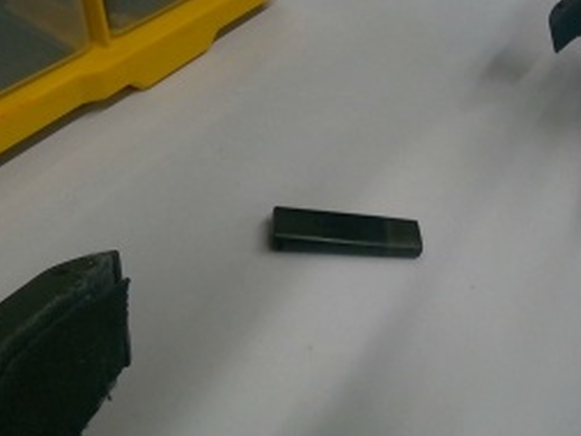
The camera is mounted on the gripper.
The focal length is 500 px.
The stick at (347, 232) — how long is it? Roughly is fine. Say it as you would aloud.
six centimetres
the depth at the stick at (347, 232)? Roughly is fine. Say it as you would aloud.
twenty centimetres
